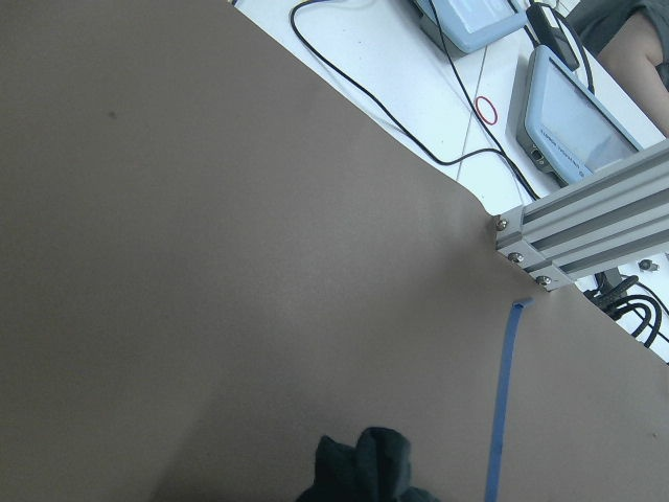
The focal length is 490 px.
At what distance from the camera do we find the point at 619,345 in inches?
16.35

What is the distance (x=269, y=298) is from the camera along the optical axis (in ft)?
0.797

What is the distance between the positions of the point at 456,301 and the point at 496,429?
82 millimetres

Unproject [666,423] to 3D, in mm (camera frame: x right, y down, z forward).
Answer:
(287, 146, 418)

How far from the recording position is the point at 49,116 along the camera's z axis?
0.212 metres

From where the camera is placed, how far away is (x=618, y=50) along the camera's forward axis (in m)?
1.023

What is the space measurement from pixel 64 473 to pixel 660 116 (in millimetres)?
1191

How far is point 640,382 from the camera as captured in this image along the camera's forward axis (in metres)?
0.415

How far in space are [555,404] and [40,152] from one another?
1.132 feet

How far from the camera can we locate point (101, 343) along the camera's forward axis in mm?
195

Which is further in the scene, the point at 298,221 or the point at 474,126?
the point at 474,126

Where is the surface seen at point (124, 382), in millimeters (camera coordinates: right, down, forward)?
(-84, 51, 194)

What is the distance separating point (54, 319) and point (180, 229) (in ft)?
0.215

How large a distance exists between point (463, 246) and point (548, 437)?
0.140 meters

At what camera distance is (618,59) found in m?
1.018

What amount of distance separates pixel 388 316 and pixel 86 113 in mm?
186

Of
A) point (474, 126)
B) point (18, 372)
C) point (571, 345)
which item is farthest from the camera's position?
point (474, 126)

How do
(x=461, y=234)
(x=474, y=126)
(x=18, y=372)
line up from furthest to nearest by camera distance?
(x=474, y=126), (x=461, y=234), (x=18, y=372)

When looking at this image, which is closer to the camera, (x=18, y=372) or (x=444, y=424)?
(x=18, y=372)

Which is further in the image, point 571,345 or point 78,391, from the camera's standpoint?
point 571,345

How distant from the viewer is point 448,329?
30.6cm

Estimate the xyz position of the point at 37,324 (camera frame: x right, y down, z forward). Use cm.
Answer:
(-11.3, 2.7, 18.4)

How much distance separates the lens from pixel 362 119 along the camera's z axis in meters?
0.326
